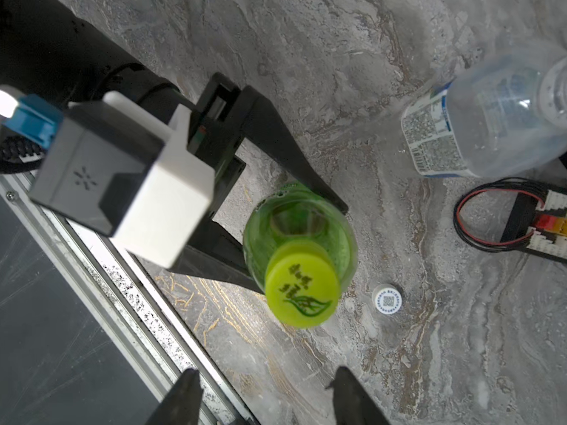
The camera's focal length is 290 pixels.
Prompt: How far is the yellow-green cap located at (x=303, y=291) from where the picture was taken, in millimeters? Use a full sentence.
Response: The yellow-green cap located at (x=303, y=291) lies at roughly 113 millimeters from the camera.

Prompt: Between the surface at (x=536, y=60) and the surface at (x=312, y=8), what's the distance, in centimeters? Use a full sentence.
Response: distance from the surface at (x=536, y=60) to the surface at (x=312, y=8) is roughly 22.5 centimeters

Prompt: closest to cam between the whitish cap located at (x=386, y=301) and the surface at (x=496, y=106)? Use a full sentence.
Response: Of the two, the whitish cap located at (x=386, y=301) and the surface at (x=496, y=106), the one nearest the camera is the surface at (x=496, y=106).

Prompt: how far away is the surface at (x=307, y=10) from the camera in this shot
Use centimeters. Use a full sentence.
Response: The surface at (x=307, y=10) is at a depth of 31.3 centimeters.

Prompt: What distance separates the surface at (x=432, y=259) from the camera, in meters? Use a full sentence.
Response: Looking through the camera, the surface at (x=432, y=259) is about 0.333 meters away.

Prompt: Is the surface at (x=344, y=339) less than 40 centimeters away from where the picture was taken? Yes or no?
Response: Yes

